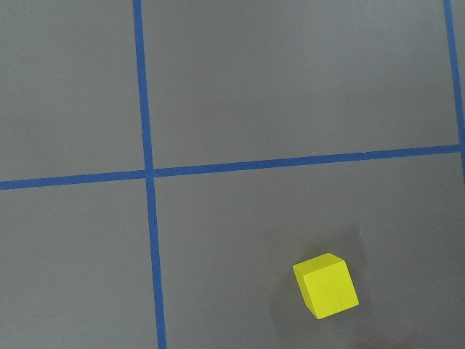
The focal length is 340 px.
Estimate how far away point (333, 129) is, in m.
0.422
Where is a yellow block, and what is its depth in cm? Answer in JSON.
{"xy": [323, 276], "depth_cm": 36.6}
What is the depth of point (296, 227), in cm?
41.5
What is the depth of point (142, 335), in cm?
39.7
